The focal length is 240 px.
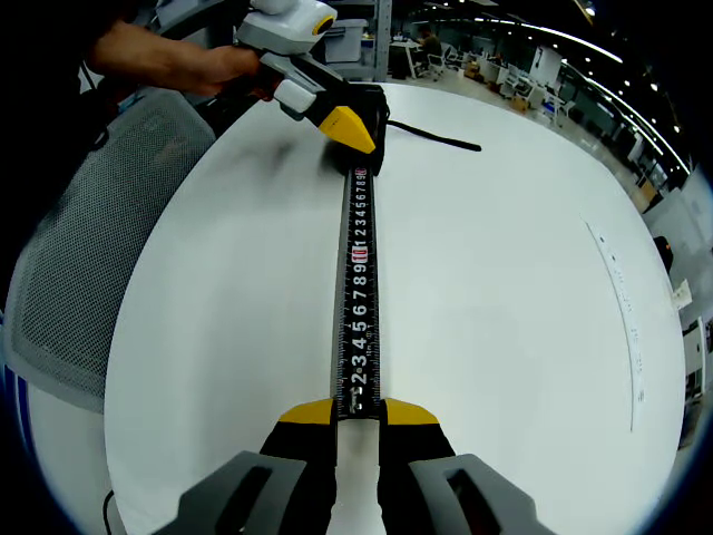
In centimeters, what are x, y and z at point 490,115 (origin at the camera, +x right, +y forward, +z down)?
(29.4, 36.9, -38.2)

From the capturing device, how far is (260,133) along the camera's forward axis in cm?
28.5

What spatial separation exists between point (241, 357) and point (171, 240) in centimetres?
15.9

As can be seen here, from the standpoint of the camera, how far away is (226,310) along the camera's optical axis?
154 millimetres

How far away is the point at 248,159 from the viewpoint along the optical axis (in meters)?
0.246

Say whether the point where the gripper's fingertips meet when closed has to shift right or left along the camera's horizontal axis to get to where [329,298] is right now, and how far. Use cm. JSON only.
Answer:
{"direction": "left", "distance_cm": 2.6}

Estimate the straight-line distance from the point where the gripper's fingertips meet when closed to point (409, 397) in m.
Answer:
0.028

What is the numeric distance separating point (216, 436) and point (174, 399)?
46mm

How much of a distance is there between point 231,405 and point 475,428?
0.533 feet

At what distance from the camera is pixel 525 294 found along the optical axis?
16.6cm

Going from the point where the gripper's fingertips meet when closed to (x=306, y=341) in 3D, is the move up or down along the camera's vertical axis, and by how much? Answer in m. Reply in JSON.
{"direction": "up", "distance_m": 0.025}

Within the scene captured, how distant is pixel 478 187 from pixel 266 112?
1.294ft

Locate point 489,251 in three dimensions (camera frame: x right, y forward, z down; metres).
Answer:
(0.114, 0.184, -0.029)

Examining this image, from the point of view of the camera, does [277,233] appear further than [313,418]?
Yes

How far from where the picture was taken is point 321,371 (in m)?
0.139

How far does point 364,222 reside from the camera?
6.63 inches

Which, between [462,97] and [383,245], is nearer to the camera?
[383,245]

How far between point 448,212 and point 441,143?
0.146 m

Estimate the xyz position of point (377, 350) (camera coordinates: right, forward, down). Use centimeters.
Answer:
(0.9, 12.3, 3.6)

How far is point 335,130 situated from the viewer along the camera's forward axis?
0.171m

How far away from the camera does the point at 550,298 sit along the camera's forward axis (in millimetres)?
165

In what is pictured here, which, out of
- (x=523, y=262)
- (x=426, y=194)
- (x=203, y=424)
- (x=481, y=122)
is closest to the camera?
(x=203, y=424)

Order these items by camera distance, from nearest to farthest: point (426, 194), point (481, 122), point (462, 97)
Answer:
point (426, 194)
point (481, 122)
point (462, 97)

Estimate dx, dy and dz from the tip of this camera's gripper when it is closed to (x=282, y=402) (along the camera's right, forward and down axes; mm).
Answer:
(-53, 3, 12)

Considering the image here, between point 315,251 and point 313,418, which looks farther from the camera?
point 315,251

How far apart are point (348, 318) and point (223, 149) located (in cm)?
32.7

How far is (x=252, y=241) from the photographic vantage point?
0.183 meters
